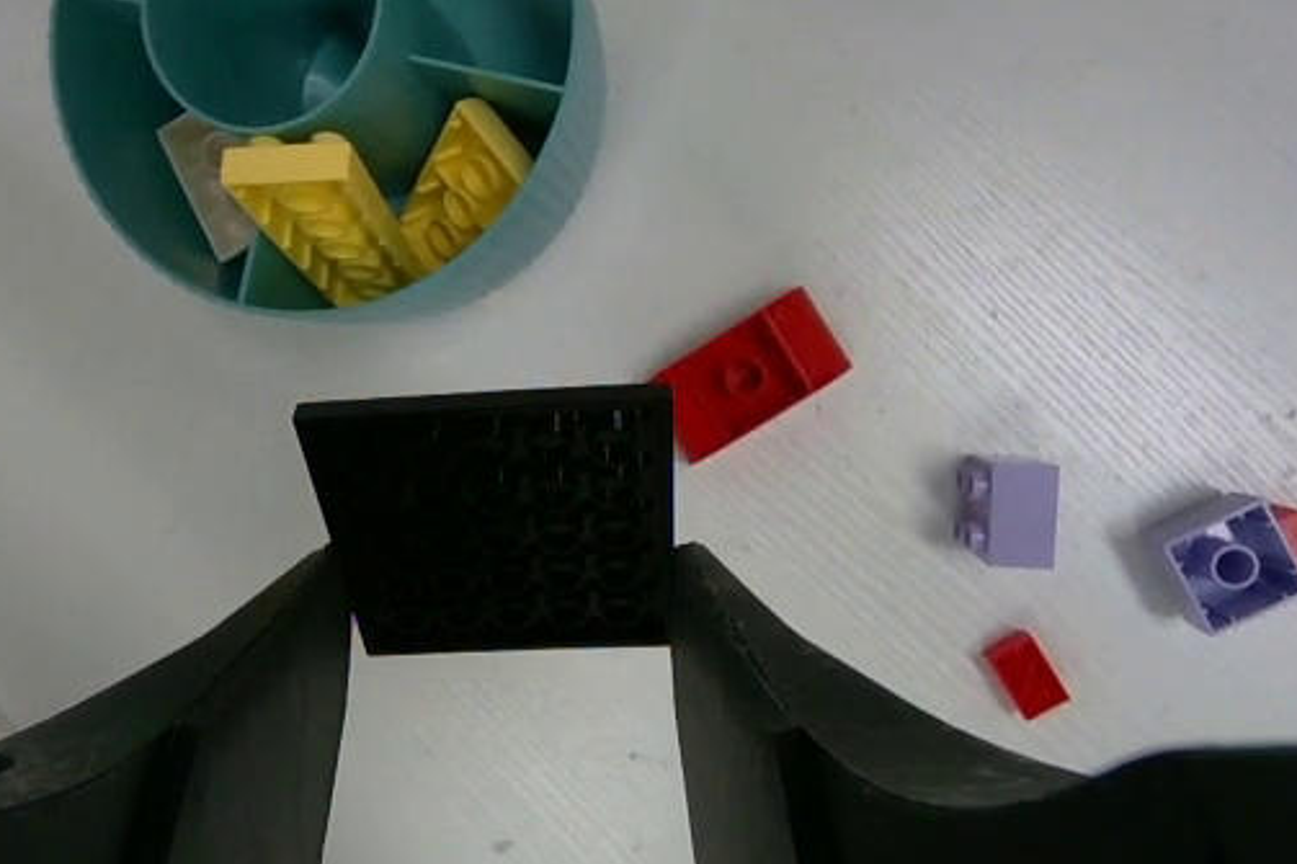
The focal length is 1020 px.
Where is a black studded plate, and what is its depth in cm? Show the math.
Position in the image: (496, 519)
Edges: (327, 527), (672, 513)
Size in pixels = sqrt((672 - 327)^2 + (527 - 513)^2) = 345 px
Physical size: about 4.7 cm
Depth = focal length * physical size / size in pixels = 1020 * 4.7 / 345 = 13.9 cm
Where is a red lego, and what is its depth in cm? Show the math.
Position in the image: (782, 354)
Edges: (722, 336), (773, 417)
Size in pixels = sqrt((773 - 722)^2 + (417 - 336)^2) = 96 px
Physical size: about 3.0 cm
Depth = focal length * physical size / size in pixels = 1020 * 3.0 / 96 = 31.9 cm
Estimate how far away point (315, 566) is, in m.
0.134
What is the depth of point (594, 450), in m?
0.132
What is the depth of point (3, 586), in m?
0.398
